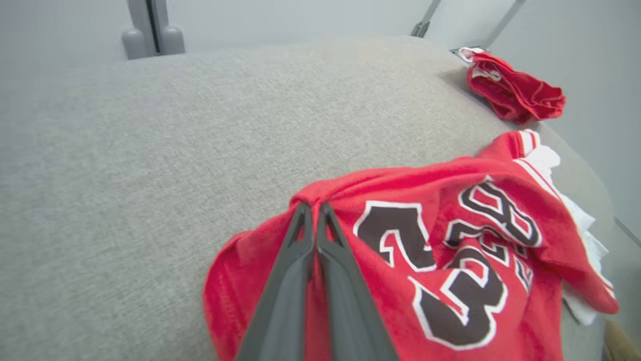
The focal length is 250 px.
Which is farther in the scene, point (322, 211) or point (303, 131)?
point (303, 131)

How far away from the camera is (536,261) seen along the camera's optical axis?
0.17m

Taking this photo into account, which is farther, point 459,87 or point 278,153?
point 459,87

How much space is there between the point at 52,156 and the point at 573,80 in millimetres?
1337

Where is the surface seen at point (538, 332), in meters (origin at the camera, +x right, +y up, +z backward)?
(0.139, -0.091, -0.149)

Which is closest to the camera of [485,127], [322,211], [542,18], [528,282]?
[322,211]

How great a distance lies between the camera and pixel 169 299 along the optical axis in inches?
4.67

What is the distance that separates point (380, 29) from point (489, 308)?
3.359ft

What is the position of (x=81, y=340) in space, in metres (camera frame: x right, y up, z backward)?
(-0.106, -0.066, -0.101)

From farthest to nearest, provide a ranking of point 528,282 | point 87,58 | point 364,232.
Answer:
point 87,58 > point 528,282 > point 364,232

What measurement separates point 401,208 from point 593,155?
1.23 meters

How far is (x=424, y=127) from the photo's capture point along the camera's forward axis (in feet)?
0.89

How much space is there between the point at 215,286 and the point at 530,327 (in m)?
0.20

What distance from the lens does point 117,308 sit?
0.11 meters

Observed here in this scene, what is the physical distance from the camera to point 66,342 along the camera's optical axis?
0.323ft

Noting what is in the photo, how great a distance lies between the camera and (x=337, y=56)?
33.2 centimetres

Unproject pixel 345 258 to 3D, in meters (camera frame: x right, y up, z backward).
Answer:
(0.007, -0.021, -0.074)

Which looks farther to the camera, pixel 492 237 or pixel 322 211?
pixel 492 237

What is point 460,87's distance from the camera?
1.242 ft

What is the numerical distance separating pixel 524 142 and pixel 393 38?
338 millimetres

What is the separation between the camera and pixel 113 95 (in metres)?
0.19

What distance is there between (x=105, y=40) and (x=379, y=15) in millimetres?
797

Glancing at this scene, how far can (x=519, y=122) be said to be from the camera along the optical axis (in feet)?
1.18
